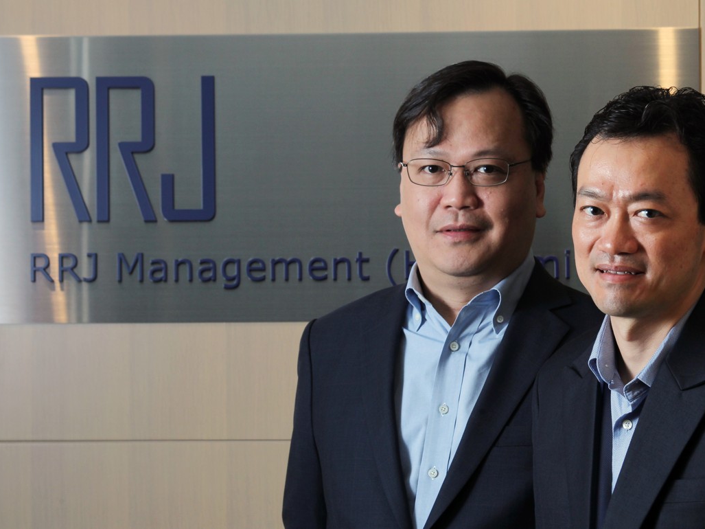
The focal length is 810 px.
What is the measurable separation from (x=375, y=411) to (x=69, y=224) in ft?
4.69

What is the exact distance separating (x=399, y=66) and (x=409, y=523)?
5.04 feet

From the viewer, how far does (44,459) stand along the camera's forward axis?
2.67m

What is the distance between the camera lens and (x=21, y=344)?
2694mm

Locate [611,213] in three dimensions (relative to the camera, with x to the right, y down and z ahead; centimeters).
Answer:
(42, -8, 129)

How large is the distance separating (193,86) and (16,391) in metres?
1.15

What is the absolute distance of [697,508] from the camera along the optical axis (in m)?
1.17

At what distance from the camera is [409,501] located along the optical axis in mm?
1647

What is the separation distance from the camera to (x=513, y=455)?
160 cm

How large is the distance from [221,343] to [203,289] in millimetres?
184

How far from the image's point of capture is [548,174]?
8.60ft

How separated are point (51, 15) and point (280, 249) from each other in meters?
1.07

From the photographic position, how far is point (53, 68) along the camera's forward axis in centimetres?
268

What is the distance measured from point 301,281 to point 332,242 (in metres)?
0.16

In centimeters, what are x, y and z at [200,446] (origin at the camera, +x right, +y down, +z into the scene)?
(-49, 59, 265)

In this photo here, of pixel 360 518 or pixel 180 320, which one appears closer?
pixel 360 518

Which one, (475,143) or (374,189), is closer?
(475,143)

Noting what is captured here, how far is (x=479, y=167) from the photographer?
173 cm

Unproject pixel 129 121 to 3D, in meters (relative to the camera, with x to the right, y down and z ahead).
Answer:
(-0.72, -0.47, 2.66)

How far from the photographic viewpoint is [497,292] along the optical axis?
1725mm

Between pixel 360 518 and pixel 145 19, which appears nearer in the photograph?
pixel 360 518
